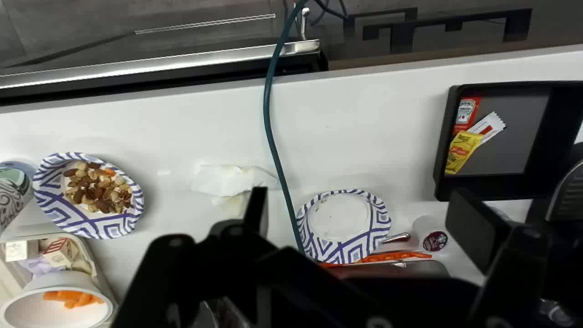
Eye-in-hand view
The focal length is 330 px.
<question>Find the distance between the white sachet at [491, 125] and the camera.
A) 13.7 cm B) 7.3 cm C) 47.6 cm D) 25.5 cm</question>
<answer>C</answer>
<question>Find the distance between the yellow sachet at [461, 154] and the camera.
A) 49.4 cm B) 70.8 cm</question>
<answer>A</answer>
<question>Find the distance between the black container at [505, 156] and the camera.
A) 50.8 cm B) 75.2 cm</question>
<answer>A</answer>
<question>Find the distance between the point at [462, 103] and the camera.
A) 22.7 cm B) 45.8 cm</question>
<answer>B</answer>
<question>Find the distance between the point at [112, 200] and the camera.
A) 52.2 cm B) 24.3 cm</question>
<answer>A</answer>
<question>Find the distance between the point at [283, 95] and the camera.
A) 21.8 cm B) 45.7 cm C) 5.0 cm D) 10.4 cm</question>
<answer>B</answer>
